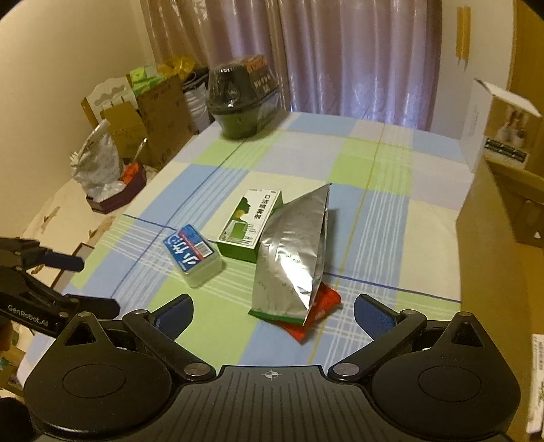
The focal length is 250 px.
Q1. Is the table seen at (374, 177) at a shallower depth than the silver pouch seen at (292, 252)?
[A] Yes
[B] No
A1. B

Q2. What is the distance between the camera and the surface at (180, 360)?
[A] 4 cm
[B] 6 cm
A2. B

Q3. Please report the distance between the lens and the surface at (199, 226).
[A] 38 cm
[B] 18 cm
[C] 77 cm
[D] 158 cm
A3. A

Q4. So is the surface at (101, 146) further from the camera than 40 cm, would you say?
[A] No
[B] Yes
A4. B

